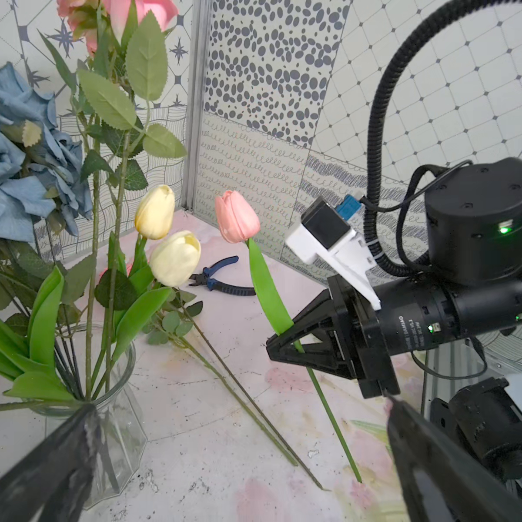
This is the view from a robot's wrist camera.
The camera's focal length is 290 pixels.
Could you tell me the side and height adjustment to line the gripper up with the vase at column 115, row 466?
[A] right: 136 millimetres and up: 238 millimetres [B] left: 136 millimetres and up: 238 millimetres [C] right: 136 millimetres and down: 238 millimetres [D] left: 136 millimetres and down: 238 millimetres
[D] left: 136 millimetres and down: 238 millimetres

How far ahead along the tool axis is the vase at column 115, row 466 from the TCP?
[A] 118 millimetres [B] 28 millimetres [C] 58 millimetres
[A] 118 millimetres

